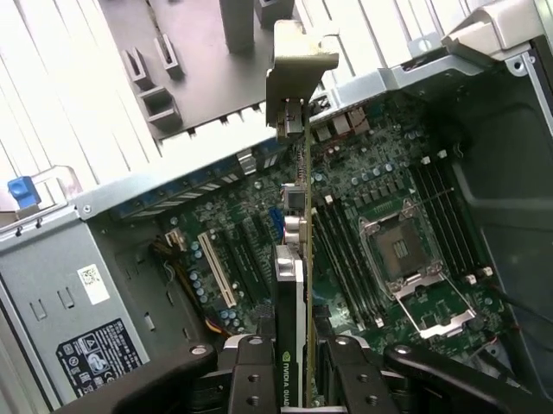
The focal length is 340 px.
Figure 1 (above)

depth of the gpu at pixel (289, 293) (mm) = 132
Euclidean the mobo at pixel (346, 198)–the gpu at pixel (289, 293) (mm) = 265
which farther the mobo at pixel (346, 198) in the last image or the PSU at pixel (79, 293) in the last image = mobo
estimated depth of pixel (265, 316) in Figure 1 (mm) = 134
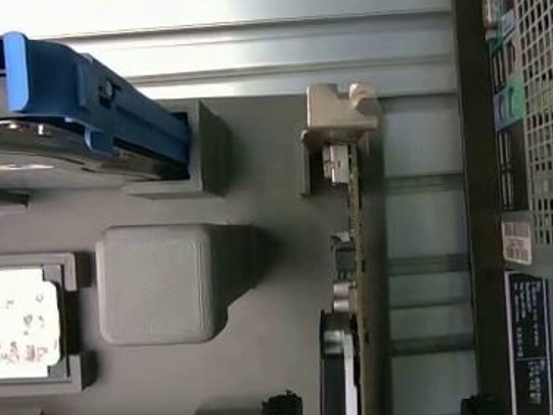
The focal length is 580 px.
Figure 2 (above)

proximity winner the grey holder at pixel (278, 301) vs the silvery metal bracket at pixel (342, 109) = silvery metal bracket
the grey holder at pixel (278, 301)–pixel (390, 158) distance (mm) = 88
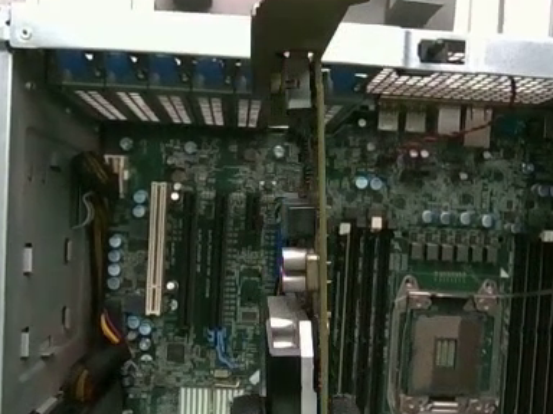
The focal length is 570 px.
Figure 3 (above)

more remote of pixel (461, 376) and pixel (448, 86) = pixel (461, 376)
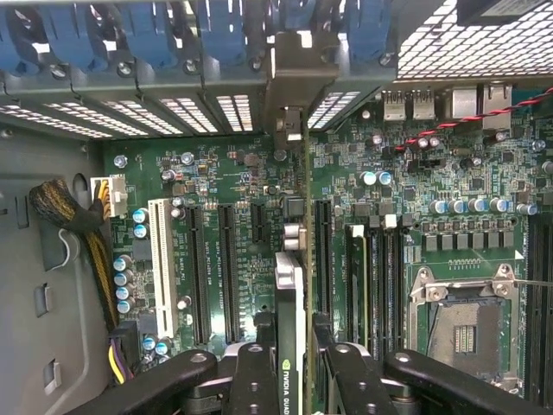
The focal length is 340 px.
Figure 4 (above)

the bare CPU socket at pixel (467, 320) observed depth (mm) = 228
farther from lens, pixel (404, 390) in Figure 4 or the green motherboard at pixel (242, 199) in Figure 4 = green motherboard at pixel (242, 199) in Figure 4
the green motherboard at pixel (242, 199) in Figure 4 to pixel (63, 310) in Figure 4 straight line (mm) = 115
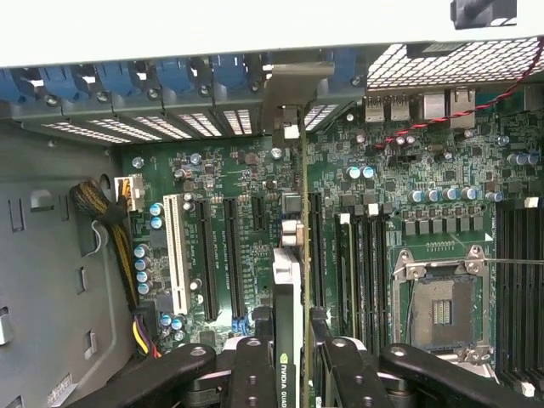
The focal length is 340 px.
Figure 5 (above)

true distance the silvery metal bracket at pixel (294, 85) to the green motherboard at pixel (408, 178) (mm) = 157
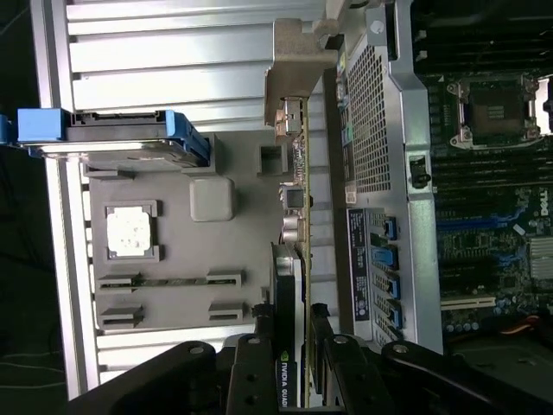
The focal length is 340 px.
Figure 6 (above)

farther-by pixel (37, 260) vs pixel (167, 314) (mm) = 824
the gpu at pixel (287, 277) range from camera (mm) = 143
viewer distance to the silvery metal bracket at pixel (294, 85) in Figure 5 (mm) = 125
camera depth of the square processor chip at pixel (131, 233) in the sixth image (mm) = 348
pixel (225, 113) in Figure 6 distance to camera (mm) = 369
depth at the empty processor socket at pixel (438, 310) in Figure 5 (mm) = 257
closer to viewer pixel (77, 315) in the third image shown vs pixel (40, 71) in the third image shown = pixel (40, 71) in the third image shown
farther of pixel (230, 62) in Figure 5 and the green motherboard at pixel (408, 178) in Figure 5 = green motherboard at pixel (408, 178) in Figure 5
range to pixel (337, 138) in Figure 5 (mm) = 244
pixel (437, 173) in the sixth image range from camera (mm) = 355
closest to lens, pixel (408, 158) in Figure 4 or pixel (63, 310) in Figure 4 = pixel (63, 310) in Figure 4
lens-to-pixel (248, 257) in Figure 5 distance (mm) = 250
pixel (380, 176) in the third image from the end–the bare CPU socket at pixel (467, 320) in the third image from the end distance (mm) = 115
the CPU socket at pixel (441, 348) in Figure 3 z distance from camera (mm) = 383
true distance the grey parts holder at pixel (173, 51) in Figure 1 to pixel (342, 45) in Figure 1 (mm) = 192
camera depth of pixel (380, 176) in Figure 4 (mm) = 218
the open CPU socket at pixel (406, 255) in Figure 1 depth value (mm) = 386
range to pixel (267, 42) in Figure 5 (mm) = 92
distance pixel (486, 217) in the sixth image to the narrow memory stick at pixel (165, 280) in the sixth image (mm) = 347
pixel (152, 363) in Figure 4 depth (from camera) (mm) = 220
